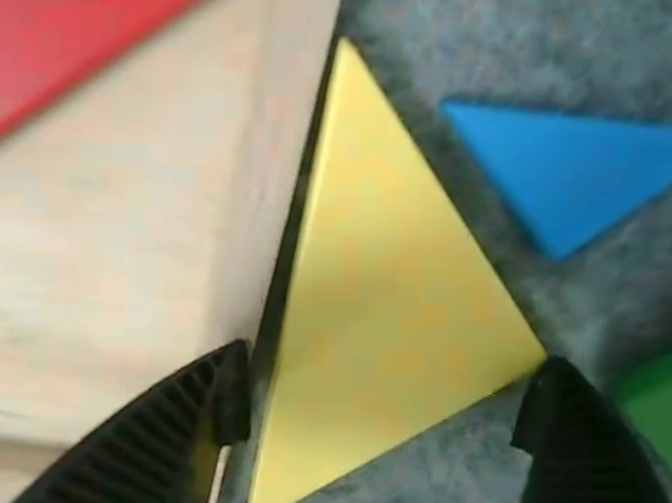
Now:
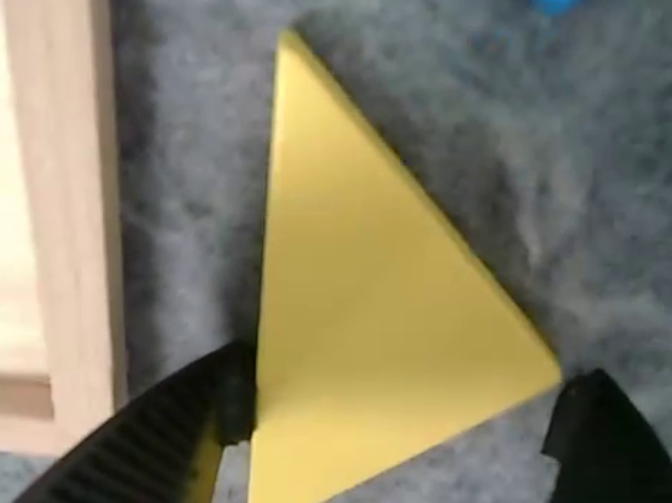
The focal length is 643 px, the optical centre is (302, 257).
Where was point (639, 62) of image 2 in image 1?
[603, 298]
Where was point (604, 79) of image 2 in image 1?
[579, 305]
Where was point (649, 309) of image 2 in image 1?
hidden
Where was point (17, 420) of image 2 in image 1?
out of view
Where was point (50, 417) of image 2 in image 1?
out of view
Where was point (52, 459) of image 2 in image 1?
out of view
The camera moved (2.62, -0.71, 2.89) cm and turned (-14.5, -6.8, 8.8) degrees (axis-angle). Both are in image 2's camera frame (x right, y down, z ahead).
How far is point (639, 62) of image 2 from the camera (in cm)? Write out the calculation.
Match in image 1: (603, 298)
Lens distortion: small
Corrected for the turn = (603, 298) rotated by (14.5, 6.8, -8.8) degrees = (702, 73)
Shift in x = 702 − 639 = 63 px
Pixels from centre = 702 − 302 = 400 px
Depth = (focal length × move right − pixels from centre × move ahead) / shift = (643 × 2.62 − 400 × 2.89) / 63 = (1684.66 − 1156) / 63 = 528.66 / 63 = 8.4 cm
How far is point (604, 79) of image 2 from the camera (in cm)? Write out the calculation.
Match in image 1: (579, 305)
Lens distortion: small
Corrected for the turn = (579, 305) rotated by (14.5, 6.8, -8.8) degrees = (674, 86)
Shift in x = 674 − 604 = 70 px
Pixels from centre = 674 − 302 = 372 px
Depth = (focal length × move right − pixels from centre × move ahead) / shift = (643 × 2.62 − 372 × 2.89) / 70 = (1684.66 − 1075.08) / 70 = 609.58 / 70 = 8.7 cm
